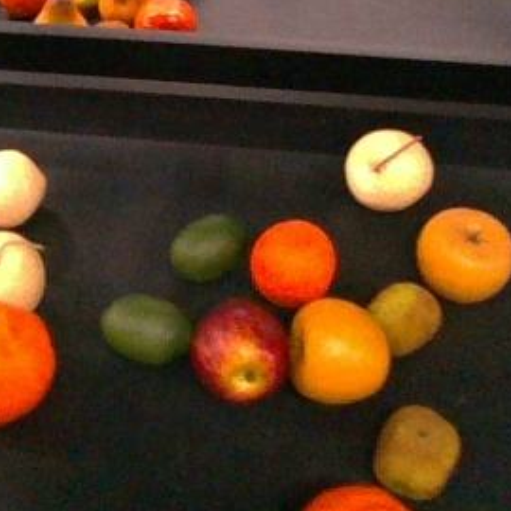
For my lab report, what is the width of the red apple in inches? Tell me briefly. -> Best guess: 3.1 in.
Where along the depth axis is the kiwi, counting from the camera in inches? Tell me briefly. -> 22.2 in or so.
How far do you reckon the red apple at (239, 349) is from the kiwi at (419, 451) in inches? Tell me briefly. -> Close to 6.0 in.
